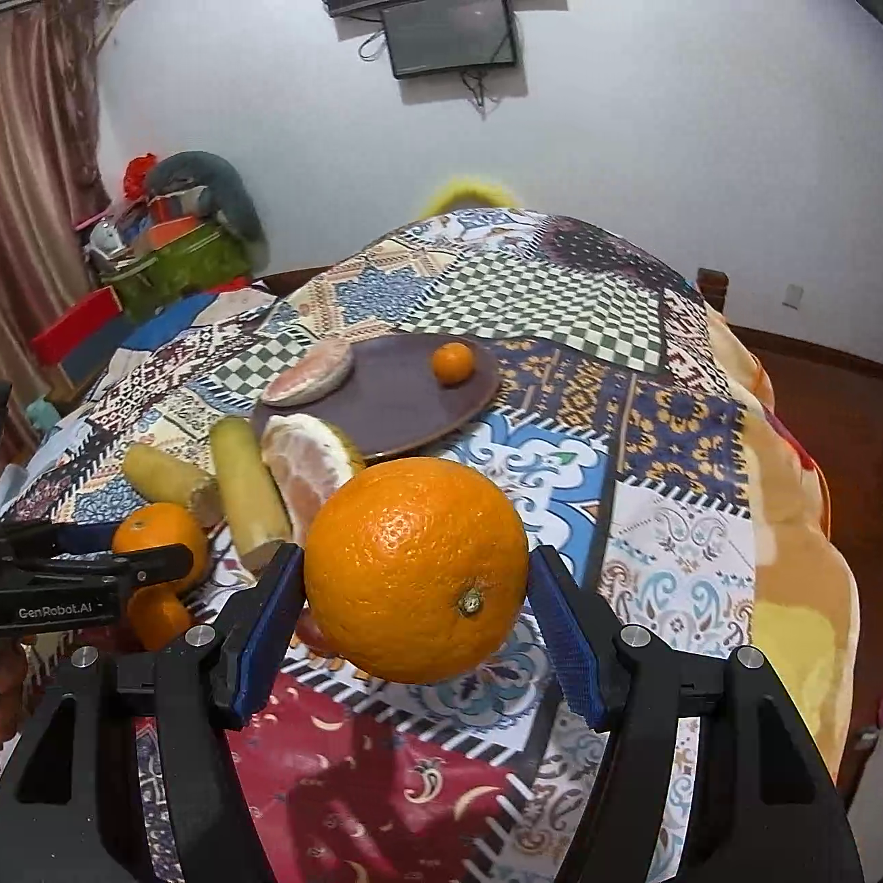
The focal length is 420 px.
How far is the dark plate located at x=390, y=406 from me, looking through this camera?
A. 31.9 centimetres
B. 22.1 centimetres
A.

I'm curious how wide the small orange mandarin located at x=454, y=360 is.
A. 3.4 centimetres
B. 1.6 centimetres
A.

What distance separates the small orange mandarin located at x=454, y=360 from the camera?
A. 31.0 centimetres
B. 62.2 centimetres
A.

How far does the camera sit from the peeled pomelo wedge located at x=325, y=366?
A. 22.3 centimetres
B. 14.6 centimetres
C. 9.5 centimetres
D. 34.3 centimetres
D.

